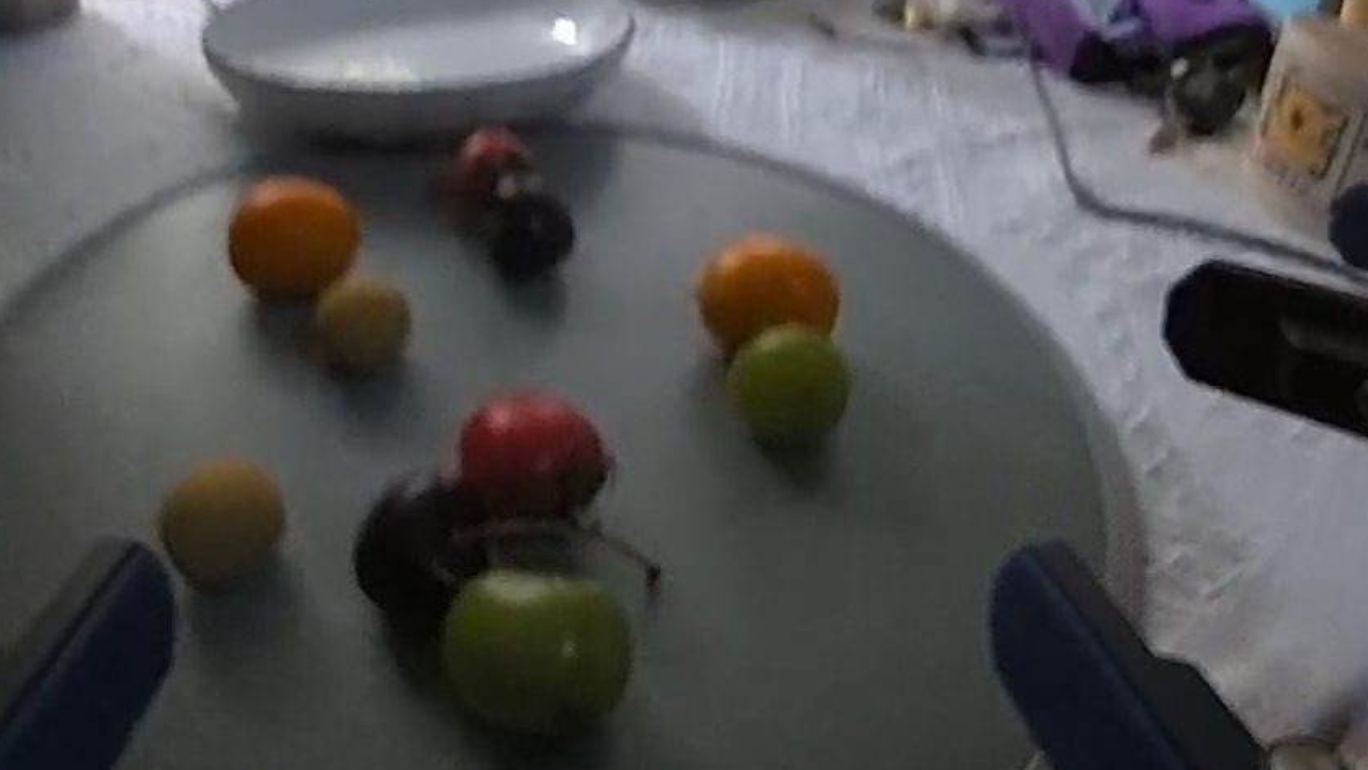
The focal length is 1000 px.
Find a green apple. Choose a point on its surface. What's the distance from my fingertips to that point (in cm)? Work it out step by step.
Where the fingertips would meet: at (573, 535), depth ≈ 13.1 cm
Green apple: at (538, 651), depth ≈ 15.7 cm
Ahead = object depth − fingertip depth = 15.7 − 13.1 = 2.6 cm
Right of the fingertips ≈ -0.6 cm
Down from the fingertips ≈ 2.7 cm
Total distance = √(ahead² + right² + down²) = √(2.6² + (-0.6)² + 2.7²) = 3.8 cm
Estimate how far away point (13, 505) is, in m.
0.20
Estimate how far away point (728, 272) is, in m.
0.26
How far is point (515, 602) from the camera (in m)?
0.16
